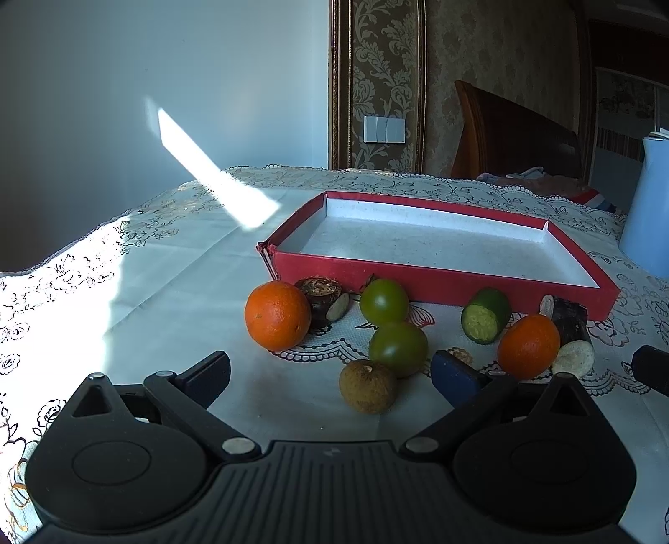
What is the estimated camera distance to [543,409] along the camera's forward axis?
0.217 feet

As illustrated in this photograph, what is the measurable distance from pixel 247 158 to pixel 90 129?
1.624 feet

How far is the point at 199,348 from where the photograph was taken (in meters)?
0.19

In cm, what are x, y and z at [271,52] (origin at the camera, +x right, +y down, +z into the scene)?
(-17.5, -66.5, 73.2)

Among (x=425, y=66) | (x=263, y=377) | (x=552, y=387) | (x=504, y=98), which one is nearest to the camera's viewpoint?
(x=552, y=387)

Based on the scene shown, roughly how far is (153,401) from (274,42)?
0.98m

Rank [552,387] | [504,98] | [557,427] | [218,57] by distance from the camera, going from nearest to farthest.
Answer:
[557,427], [552,387], [218,57], [504,98]

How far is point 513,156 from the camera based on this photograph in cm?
127.6

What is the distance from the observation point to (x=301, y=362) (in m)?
0.18

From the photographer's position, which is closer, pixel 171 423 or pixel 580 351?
pixel 171 423

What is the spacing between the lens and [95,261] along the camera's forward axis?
11.91 inches

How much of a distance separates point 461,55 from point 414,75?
15.38 inches

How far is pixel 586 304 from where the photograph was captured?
20.5cm

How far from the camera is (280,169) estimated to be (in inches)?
28.34

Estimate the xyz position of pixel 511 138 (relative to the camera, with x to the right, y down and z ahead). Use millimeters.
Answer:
(895, -690, 1245)

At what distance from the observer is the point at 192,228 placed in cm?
37.7

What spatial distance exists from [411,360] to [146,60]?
942 mm

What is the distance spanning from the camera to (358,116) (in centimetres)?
89.2

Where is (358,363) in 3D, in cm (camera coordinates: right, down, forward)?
(1.4, 4.3, 15.5)

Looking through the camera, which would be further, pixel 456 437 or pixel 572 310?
pixel 572 310

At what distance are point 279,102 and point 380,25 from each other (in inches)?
17.57

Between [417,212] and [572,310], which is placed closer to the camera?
[572,310]

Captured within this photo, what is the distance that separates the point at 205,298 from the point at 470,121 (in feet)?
4.22
